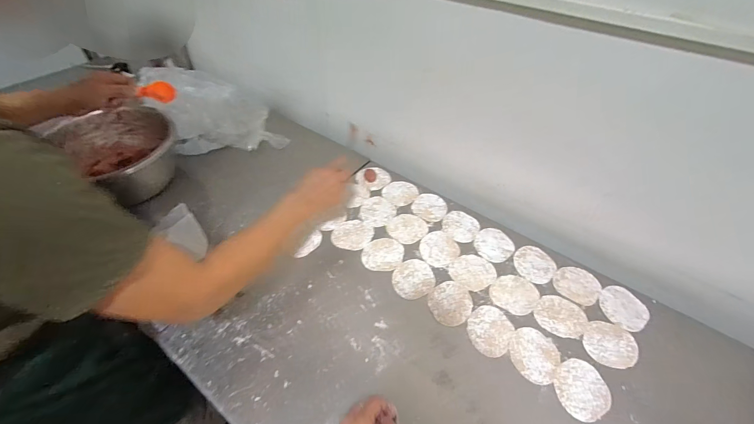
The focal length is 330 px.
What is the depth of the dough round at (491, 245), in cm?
72.3
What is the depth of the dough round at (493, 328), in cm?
58.6
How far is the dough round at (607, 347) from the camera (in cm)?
57.5
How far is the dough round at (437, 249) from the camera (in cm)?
70.6
